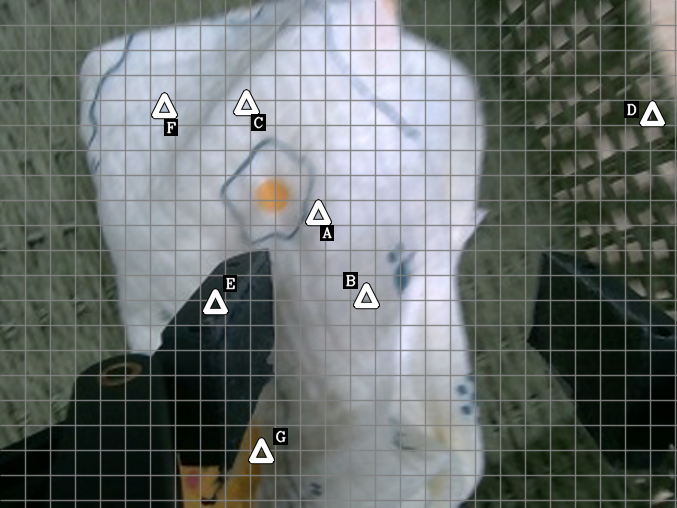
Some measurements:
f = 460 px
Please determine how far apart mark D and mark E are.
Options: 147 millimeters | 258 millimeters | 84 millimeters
147 millimeters
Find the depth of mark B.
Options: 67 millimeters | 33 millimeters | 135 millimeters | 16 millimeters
135 millimeters
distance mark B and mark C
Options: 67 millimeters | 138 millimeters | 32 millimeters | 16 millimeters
67 millimeters
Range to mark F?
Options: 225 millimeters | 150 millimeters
150 millimeters
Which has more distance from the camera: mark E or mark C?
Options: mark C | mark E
mark C
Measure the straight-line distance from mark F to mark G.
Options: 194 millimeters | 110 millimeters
110 millimeters
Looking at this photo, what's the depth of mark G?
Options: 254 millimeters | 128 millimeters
128 millimeters
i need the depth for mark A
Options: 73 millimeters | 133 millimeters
133 millimeters
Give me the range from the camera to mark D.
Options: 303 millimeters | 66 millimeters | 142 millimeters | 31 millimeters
142 millimeters
